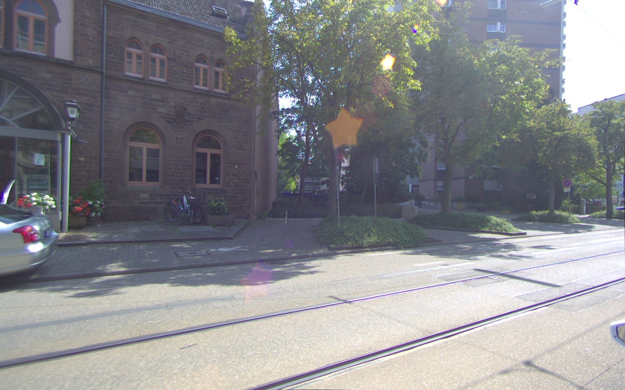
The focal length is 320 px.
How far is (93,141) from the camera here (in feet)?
37.3

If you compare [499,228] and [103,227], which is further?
[499,228]

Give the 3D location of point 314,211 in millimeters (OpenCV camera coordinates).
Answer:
(5, 836, 19378)

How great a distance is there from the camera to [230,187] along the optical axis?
14.4 metres

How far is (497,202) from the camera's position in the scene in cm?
3722

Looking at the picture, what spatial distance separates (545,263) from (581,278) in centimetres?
128

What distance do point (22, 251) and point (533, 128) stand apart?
27.6 m

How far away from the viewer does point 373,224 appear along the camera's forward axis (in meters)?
11.2

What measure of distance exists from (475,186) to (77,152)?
135 ft

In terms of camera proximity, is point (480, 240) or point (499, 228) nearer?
point (480, 240)

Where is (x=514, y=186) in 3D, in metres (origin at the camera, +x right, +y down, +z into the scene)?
(25.67, -1.34, 41.13)

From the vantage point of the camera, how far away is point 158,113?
12865 millimetres

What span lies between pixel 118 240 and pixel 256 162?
9.74m

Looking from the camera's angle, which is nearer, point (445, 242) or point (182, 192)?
point (445, 242)

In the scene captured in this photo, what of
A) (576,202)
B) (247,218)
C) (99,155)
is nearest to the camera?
(99,155)

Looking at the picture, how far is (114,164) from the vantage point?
1202 cm

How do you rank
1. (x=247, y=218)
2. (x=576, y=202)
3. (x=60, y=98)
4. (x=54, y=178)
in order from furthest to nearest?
(x=576, y=202) → (x=247, y=218) → (x=60, y=98) → (x=54, y=178)

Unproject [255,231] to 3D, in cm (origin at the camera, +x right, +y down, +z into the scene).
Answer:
(-225, 126, 1212)

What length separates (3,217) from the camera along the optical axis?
535cm

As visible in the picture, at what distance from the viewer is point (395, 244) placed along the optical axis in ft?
34.9

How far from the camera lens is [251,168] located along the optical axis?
1573 cm

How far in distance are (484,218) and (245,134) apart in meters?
12.4

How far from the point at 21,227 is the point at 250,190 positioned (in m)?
10.1
